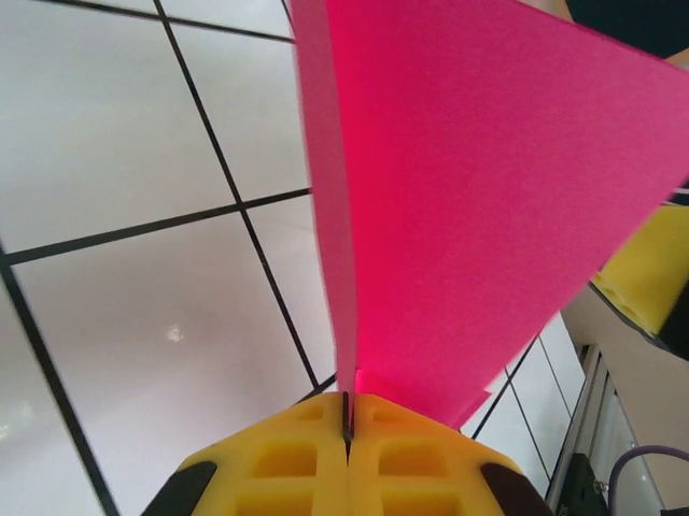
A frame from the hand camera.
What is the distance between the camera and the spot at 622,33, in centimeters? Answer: Approx. 46.4 centimeters.
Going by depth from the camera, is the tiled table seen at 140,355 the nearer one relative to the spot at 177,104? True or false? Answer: True.
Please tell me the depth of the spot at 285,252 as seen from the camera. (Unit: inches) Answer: Approx. 8.8 inches.
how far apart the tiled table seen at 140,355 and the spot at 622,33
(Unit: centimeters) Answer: Approx. 56.8 centimeters.
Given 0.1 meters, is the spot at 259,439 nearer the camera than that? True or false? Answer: True.
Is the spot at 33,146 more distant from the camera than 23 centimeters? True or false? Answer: False.
